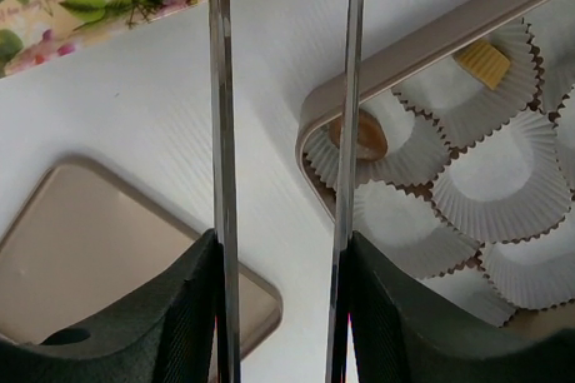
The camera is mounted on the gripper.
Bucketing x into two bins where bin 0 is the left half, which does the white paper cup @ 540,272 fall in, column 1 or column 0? column 1
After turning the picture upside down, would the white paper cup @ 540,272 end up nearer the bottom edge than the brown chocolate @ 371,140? no
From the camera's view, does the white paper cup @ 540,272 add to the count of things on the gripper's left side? no
